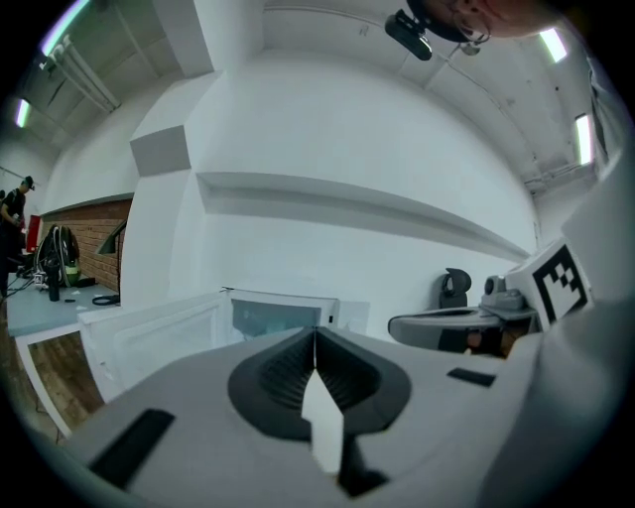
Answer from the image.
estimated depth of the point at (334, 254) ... 0.758 m
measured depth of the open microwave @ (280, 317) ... 0.469 m
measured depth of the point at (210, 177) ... 0.584 m
